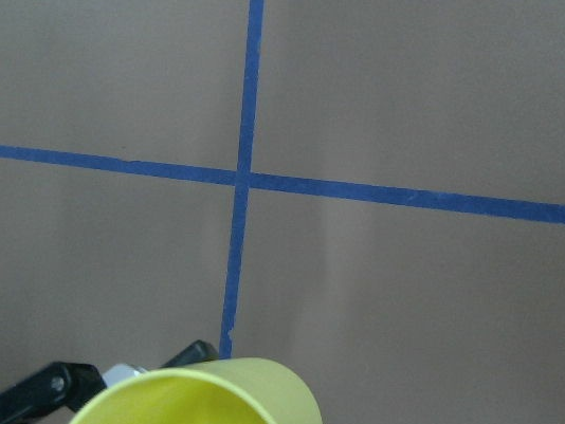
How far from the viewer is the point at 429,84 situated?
0.905 feet

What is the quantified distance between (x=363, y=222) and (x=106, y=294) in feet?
0.67

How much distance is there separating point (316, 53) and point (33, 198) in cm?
25.5

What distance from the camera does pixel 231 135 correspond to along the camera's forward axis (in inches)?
12.79

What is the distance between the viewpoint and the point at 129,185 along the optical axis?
357 millimetres

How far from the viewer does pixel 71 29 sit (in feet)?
1.23

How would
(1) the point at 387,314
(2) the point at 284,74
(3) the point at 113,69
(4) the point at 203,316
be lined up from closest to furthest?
(1) the point at 387,314, (2) the point at 284,74, (4) the point at 203,316, (3) the point at 113,69

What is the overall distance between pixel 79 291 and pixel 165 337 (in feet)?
0.28

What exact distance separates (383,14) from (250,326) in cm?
21.0

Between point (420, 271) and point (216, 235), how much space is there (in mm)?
136

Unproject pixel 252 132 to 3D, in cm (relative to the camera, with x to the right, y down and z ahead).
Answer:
(-2.0, -5.1, 31.8)

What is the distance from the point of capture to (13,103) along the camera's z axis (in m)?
0.40

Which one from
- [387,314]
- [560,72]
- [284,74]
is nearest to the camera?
[560,72]

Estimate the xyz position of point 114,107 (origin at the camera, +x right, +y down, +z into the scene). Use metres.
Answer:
(-0.123, -0.077, 0.361)

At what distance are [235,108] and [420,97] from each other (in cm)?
11.8

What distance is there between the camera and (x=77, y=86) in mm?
374

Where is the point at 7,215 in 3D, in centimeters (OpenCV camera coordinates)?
(-22.8, 0.3, 40.6)

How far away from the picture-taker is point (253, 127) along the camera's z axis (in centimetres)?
31.8

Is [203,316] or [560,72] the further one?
[203,316]

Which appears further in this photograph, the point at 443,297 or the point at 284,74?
the point at 284,74

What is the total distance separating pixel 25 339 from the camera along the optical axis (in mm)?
403

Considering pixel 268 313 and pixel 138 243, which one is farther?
pixel 138 243

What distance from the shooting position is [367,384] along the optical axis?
0.960 feet
